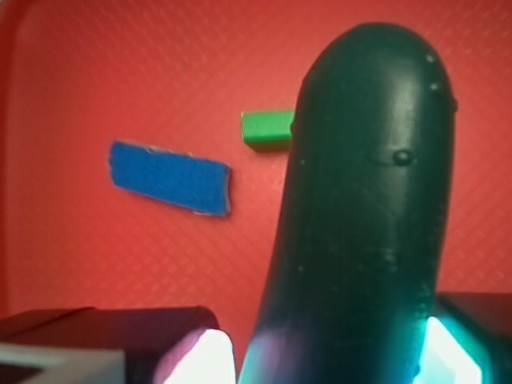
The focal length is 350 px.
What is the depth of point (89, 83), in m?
0.22
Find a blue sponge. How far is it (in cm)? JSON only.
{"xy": [171, 177], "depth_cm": 21.4}
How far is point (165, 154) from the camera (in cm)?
21.5
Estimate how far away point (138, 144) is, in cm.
21.6
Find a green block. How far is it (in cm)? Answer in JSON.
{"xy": [267, 128], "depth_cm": 19.1}
